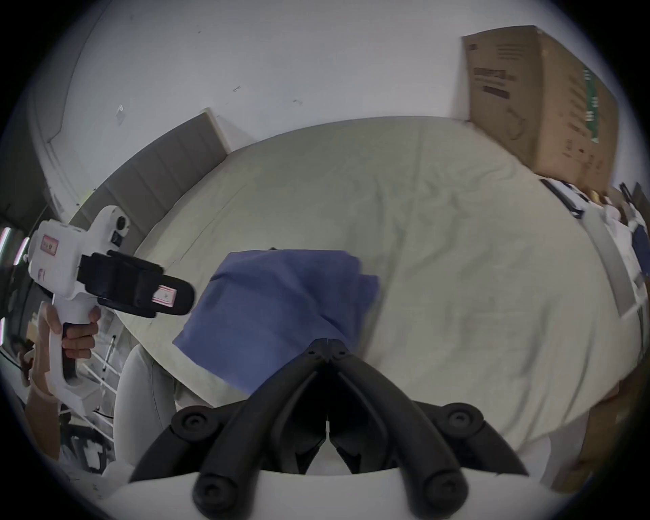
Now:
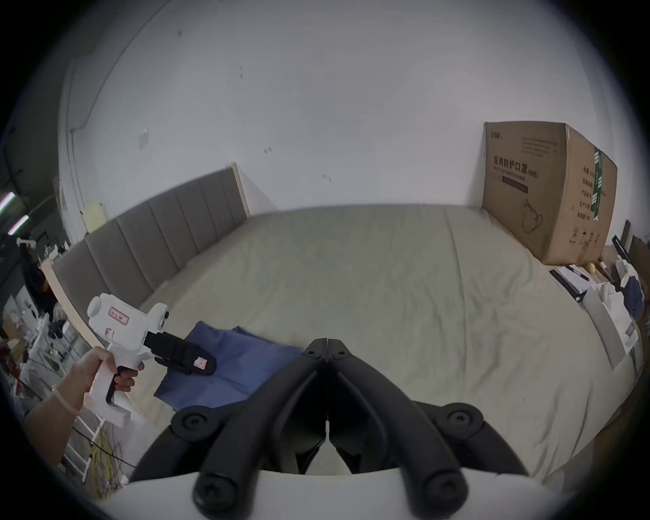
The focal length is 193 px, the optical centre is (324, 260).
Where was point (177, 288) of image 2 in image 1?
[163, 226]
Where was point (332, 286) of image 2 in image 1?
[283, 186]
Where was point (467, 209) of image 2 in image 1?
[450, 120]
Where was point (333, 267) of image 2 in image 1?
[289, 172]
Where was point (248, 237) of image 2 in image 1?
[225, 169]
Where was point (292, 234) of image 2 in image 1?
[262, 156]
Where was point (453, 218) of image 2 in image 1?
[429, 125]
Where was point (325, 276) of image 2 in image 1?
[279, 180]
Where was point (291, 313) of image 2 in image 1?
[242, 214]
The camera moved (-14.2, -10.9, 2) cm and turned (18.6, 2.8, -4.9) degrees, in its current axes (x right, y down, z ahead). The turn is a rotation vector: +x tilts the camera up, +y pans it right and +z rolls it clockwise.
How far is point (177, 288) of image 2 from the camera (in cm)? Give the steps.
Match in image 1: (163, 226)
Lens distortion: too large to triangulate
Depth by eye ≈ 58.2 cm
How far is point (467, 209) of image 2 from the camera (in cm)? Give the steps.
Match in image 1: (450, 120)
Lens distortion: too large to triangulate
Depth by eye ≈ 83.3 cm
